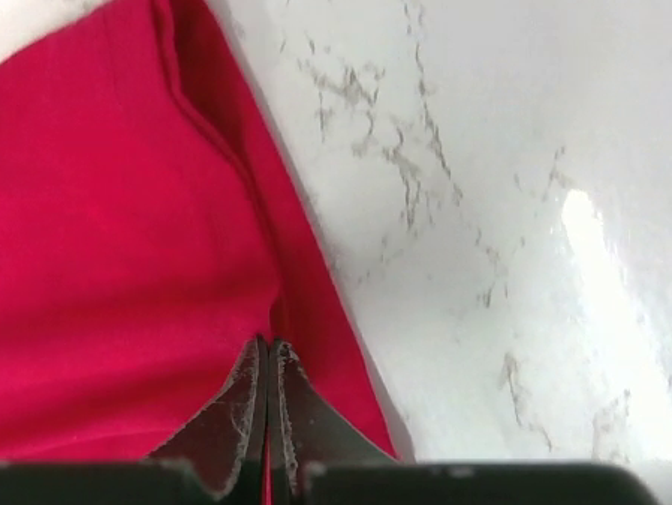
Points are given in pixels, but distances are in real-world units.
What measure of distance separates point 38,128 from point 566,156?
0.489ft

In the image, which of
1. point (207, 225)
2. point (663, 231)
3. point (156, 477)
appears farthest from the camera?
point (207, 225)

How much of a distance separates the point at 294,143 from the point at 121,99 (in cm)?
4.9

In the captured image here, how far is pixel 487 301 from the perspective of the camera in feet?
0.523

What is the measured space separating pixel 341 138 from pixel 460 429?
88 mm

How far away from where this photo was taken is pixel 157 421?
18.7 centimetres

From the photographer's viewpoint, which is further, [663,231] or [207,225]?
[207,225]

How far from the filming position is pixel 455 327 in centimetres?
16.3

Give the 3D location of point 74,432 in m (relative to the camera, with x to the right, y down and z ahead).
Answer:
(-0.094, 0.065, 0.200)

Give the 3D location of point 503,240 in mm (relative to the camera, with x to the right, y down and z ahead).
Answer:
(43, -3, 155)

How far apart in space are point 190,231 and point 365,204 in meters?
0.052

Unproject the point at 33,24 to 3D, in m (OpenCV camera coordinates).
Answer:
(-0.096, -0.072, 0.178)

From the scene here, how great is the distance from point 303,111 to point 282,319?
0.190 ft

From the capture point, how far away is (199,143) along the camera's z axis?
6.25 inches

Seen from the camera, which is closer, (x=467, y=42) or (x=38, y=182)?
(x=467, y=42)

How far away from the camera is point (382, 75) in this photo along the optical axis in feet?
0.506

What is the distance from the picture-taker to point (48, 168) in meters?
0.176

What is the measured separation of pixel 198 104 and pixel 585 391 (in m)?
0.129

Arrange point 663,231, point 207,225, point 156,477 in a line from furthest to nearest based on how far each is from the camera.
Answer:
point 207,225, point 663,231, point 156,477

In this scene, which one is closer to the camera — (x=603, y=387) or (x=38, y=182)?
(x=603, y=387)

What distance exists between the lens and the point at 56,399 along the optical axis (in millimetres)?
198

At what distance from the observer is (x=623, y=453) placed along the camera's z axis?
0.158 metres

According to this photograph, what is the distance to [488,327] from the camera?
0.161 metres
